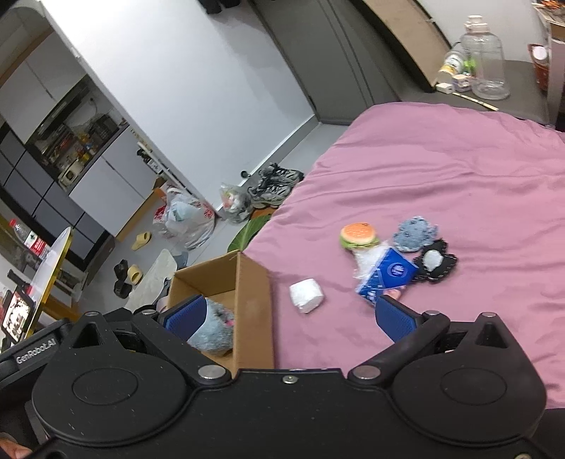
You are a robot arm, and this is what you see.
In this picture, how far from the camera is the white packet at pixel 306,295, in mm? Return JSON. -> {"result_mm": 358}
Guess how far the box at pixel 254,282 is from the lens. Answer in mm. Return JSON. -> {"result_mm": 373}
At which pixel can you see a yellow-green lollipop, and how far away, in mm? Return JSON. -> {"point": null, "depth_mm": null}
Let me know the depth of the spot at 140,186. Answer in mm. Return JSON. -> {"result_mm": 2063}
